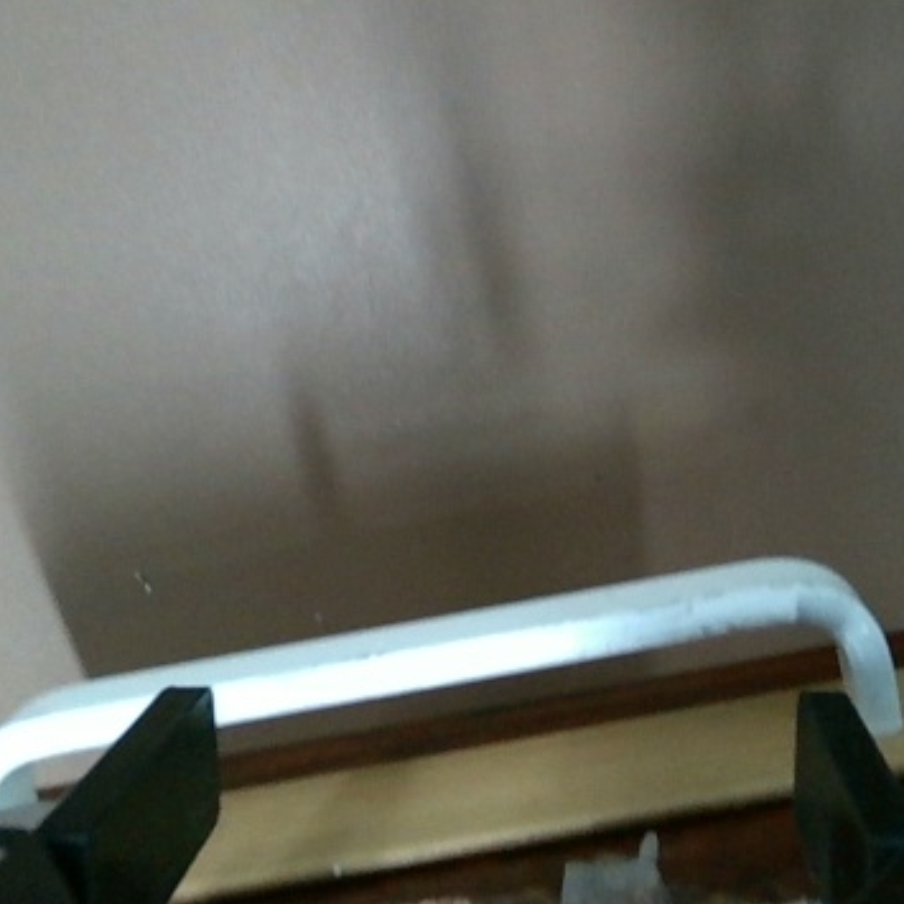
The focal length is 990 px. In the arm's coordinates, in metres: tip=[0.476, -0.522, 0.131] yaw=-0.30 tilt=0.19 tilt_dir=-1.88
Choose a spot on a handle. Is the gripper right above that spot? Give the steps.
Handle: pixel (515, 645)
Spot straight below the gripper: (512, 680)
Error right in the picture ~ 0.000 m
Error up in the picture ~ 0.006 m
Picture right, in the arm's axes = (cos(yaw), sin(yaw)) = (cos(-0.30), sin(-0.30)) = (0.955, -0.296)
Picture up, in the arm's axes = (-sin(yaw), cos(yaw)) = (0.296, 0.955)
Move = error right * picture right + error up * picture up = 0.000 * (0.955, -0.296) + 0.006 * (0.296, 0.955) = (0.002, 0.006) m
Target = tip + move = (0.476, -0.522) + (0.002, 0.006) = (0.478, -0.516) m
Length of the move = sqrt(0.002**2 + 0.006**2) = 0.006 m
Lined up (within 0.02 m)? 0.006 < 0.02, so yes
